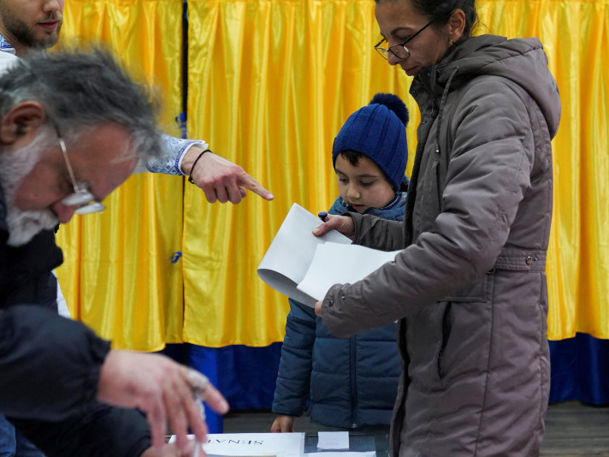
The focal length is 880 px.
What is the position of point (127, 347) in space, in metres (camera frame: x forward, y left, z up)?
(3.34, 0.68, -0.46)

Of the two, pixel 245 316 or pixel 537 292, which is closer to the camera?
pixel 537 292

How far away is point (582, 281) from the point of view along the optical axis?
138 inches

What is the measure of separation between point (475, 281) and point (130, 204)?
2.13 m

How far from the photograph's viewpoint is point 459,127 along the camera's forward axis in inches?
58.4

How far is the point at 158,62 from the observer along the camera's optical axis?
3.36m

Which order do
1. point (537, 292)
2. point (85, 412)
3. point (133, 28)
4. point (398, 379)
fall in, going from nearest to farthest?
point (85, 412)
point (537, 292)
point (398, 379)
point (133, 28)

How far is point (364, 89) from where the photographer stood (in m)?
3.39

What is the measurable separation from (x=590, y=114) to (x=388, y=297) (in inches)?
89.1

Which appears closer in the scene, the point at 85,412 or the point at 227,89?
the point at 85,412

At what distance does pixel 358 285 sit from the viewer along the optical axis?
4.82 feet

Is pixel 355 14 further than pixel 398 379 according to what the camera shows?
Yes

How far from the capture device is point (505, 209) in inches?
55.9

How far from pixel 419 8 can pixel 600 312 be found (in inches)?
86.8

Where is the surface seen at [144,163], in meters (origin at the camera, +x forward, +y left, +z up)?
(1.00, 0.18, 0.07)

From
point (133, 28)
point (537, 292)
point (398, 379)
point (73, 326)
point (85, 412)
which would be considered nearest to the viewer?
point (73, 326)

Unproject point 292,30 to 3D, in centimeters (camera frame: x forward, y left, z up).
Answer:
(334, 4, 75)

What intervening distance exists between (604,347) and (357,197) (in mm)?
2404

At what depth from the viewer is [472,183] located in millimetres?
1410

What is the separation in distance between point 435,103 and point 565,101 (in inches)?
77.3

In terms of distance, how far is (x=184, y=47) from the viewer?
3.36 meters

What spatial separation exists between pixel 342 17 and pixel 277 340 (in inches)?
49.6

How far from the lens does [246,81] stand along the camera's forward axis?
11.1 feet
